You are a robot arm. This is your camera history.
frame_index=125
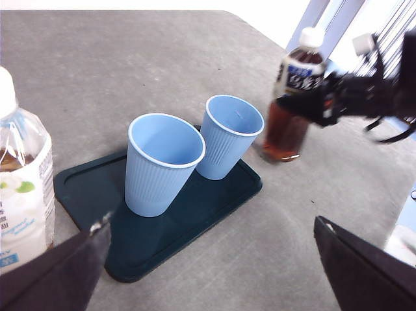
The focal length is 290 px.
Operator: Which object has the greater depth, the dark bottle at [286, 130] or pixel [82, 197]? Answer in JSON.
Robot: {"estimate": "dark bottle at [286, 130]"}
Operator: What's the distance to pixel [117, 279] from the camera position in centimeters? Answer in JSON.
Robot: {"estimate_cm": 30.9}
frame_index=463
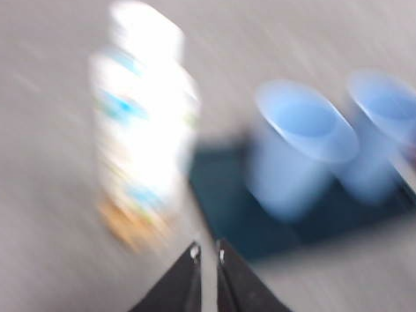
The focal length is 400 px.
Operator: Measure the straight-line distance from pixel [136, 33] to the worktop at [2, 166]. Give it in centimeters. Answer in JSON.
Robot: {"estimate_cm": 26.5}
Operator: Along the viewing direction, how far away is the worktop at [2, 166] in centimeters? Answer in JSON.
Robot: {"estimate_cm": 42.6}
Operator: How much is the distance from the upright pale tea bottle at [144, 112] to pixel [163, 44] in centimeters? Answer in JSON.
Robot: {"estimate_cm": 4.4}
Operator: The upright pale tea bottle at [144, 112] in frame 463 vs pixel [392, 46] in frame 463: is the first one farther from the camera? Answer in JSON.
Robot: {"estimate": false}
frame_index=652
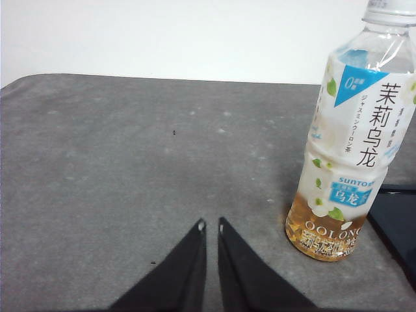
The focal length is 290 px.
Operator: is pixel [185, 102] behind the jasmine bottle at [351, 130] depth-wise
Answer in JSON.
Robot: {"estimate": true}
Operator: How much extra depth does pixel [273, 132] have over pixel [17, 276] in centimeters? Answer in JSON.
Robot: {"estimate_cm": 25.3}
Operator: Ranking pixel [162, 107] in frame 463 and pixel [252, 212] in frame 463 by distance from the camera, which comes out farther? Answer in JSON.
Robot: {"estimate": "pixel [252, 212] in frame 463"}
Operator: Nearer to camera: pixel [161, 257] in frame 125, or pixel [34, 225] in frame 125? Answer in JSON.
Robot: {"estimate": "pixel [34, 225] in frame 125"}
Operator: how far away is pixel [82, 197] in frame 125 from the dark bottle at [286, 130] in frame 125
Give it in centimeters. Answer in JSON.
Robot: {"estimate_cm": 32.7}
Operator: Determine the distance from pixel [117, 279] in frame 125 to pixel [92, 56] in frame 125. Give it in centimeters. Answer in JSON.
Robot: {"estimate_cm": 45.3}
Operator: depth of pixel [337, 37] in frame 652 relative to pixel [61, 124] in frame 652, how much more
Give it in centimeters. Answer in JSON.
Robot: {"estimate_cm": 19.3}
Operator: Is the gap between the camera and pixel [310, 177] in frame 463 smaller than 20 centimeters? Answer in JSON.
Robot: {"estimate": false}
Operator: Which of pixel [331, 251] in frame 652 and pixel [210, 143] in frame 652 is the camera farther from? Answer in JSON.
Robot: {"estimate": "pixel [210, 143] in frame 652"}
